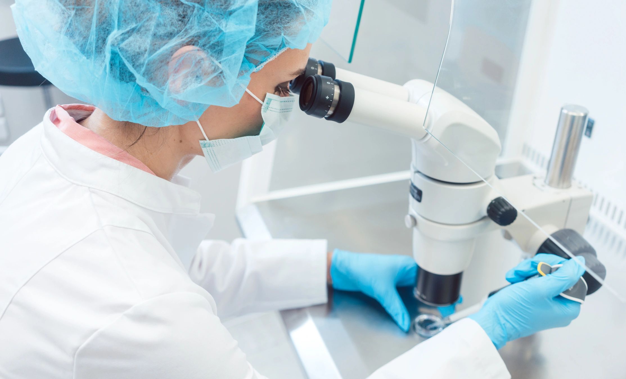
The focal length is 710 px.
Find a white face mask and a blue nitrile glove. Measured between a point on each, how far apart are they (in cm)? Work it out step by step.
White face mask: pixel (248, 143), depth ~ 80.7 cm
Blue nitrile glove: pixel (531, 300), depth ~ 77.3 cm
Offset across the image ~ 35.6 cm
Depth offset = 80.7 - 77.3 = 3.4 cm
Straight-line distance = sqrt(offset across the image**2 + depth offset**2) = sqrt(35.6**2 + 3.4**2) = 35.8 cm
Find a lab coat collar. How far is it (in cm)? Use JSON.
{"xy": [116, 175], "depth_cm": 73.6}
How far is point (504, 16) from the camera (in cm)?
70.0
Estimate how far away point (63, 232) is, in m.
0.692
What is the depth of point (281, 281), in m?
0.984
